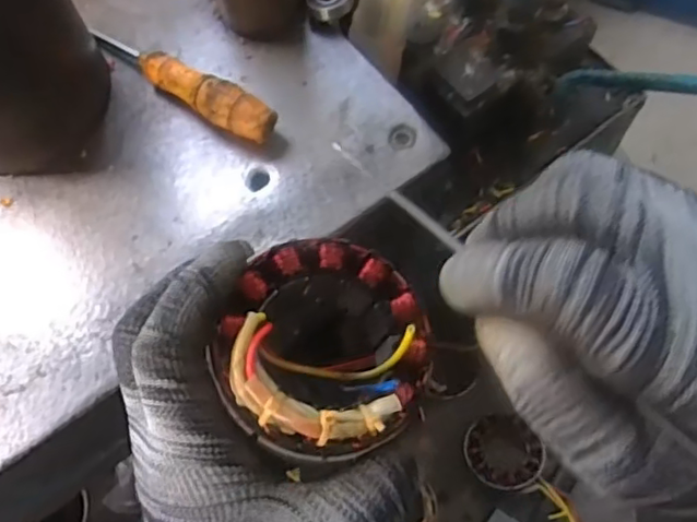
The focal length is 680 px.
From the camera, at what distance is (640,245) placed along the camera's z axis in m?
0.188

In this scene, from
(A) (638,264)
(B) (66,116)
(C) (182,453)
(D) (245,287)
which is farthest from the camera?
(B) (66,116)

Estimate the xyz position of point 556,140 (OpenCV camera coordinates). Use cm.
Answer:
(20.3, -11.8, 66.1)

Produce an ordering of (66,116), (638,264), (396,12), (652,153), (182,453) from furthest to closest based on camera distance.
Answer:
(652,153)
(396,12)
(66,116)
(182,453)
(638,264)

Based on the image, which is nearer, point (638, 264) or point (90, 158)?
point (638, 264)

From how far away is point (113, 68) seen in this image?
1.631 feet

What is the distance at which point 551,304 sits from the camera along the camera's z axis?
0.181 metres

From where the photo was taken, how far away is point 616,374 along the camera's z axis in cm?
18.1

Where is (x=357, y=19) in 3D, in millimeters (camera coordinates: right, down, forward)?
(8, -205, 572)

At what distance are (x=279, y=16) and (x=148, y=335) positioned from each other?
330 mm

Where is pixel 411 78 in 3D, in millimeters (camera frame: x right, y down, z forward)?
(56, -164, 606)

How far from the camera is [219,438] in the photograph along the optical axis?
0.233 meters

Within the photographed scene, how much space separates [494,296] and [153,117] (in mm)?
359

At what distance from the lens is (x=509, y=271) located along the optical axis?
19.0 centimetres

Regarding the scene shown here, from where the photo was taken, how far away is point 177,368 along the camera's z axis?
9.04 inches

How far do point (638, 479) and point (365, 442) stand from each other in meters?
0.093

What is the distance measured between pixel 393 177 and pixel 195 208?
0.443 ft

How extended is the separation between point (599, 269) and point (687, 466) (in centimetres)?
6.3

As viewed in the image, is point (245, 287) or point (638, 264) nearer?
point (638, 264)

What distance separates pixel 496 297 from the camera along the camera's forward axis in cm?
19.2

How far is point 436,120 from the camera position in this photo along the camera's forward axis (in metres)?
0.609

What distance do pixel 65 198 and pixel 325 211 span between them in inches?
6.97
